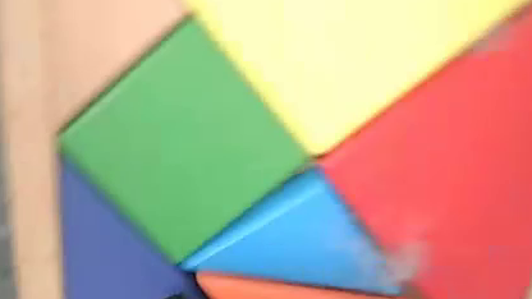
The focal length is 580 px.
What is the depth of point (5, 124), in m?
0.113
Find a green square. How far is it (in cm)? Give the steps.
Location: (184, 147)
Endpoints: (122, 78), (239, 214)
Size in the image = √((239 − 122)² + (214 − 78)²) = 179 px
Real size ≈ 3.6 cm
Depth = focal length × real size ÷ size in the image = 580 × 3.6 ÷ 179 = 11.7 cm
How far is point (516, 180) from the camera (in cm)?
11.8
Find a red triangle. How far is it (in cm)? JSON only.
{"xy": [454, 176], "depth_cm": 11.8}
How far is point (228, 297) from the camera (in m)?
0.128
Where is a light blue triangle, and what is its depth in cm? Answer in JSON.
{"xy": [301, 237], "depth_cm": 12.3}
